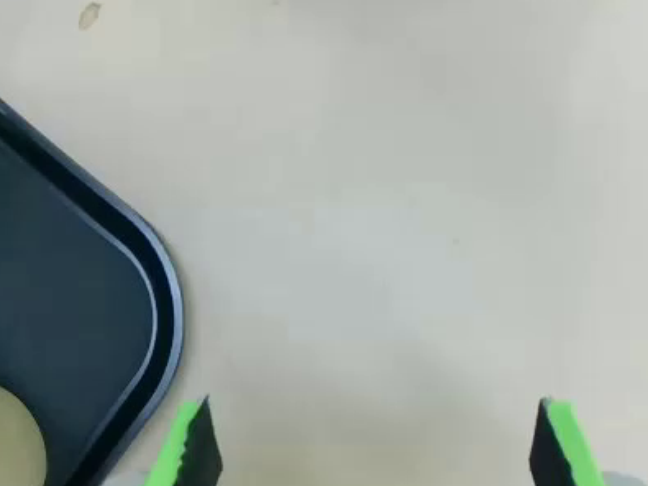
* **range the surface at (20, 350) to the surface at (194, 89):** 14.7 cm
* **direct distance the surface at (571, 248)–the surface at (481, 350):** 6.9 cm
* **spatial distance the surface at (588, 201) to the surface at (609, 36):** 10.4 cm
* **the surface at (237, 357) depth from viewpoint:** 25.1 cm
* **camera range to the surface at (588, 201):** 27.6 cm
* **the surface at (194, 89) depth (from camera):** 27.1 cm
* **nearest pick (the surface at (609, 36), the surface at (20, 350)):** the surface at (20, 350)
